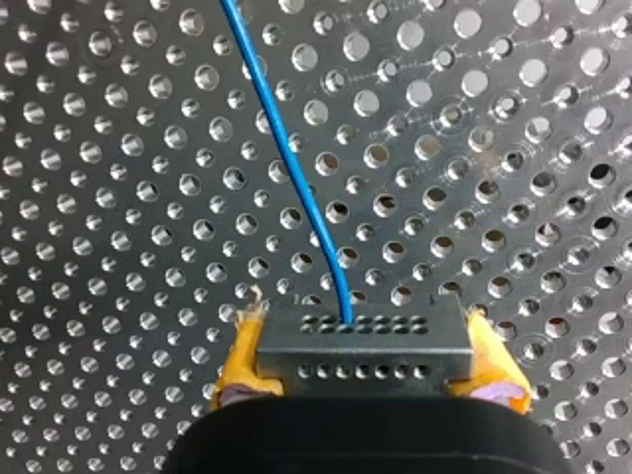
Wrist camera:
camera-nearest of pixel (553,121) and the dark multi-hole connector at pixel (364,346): dark multi-hole connector at pixel (364,346)
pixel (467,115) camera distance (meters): 0.216
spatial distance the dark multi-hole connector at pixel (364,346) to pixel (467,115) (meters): 0.131
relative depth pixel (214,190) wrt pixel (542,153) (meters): 0.038
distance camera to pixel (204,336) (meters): 0.278
